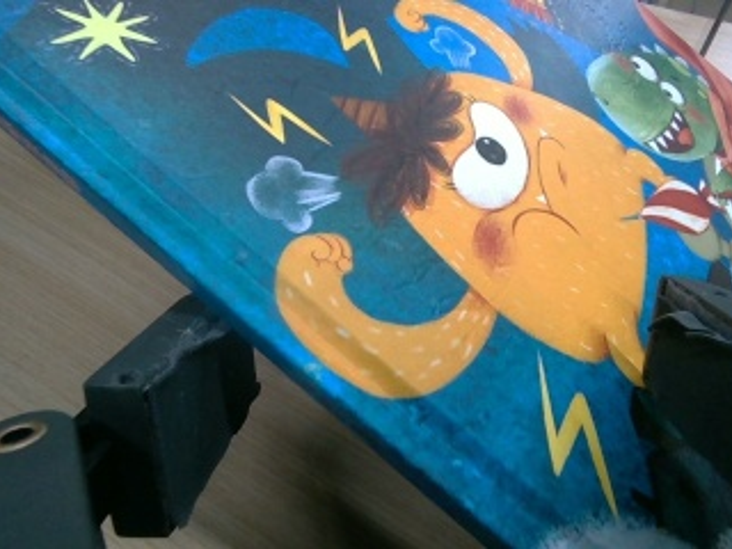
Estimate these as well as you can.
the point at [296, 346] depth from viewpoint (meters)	0.068
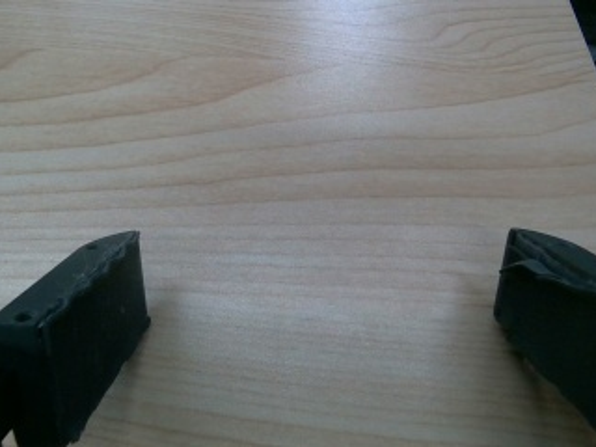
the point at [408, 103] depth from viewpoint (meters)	0.135
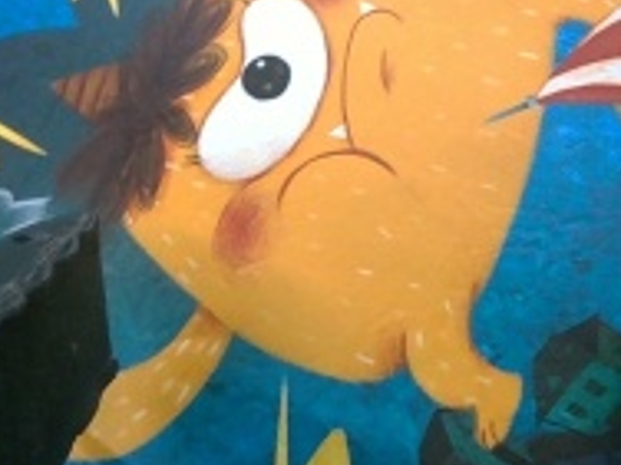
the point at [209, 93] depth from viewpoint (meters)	0.132
